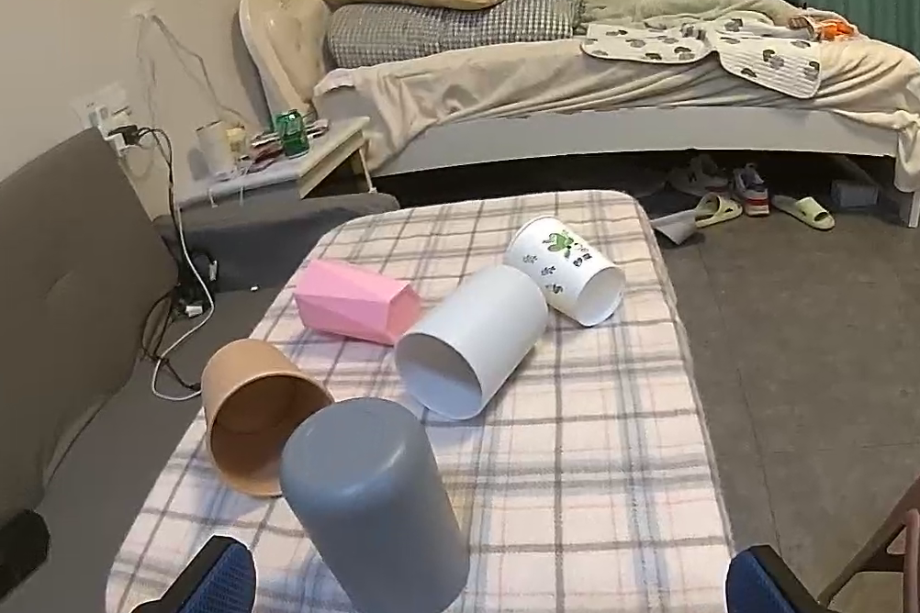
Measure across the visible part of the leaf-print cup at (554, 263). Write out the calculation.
True span ≈ 10.2 cm
Opposite edges: (516, 233), (615, 311)
Span in the image = √((615 − 516)² + (311 − 233)²) = 126 px
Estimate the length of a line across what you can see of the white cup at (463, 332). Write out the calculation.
True span ≈ 6.8 cm
Opposite edges: (436, 305), (509, 377)
Span in the image = √((509 − 436)² + (377 − 305)²) = 103 px
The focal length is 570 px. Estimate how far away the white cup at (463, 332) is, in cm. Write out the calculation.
Depth = focal length × true span ÷ span in the image = 570 × 6.8 ÷ 103 = 37.6 cm
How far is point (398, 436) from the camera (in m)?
0.234
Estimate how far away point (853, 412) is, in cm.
97.3
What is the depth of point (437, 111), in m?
1.566
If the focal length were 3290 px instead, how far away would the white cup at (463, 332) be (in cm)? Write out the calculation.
Depth = focal length × true span ÷ span in the image = 3290 × 6.8 ÷ 103 = 217.2 cm
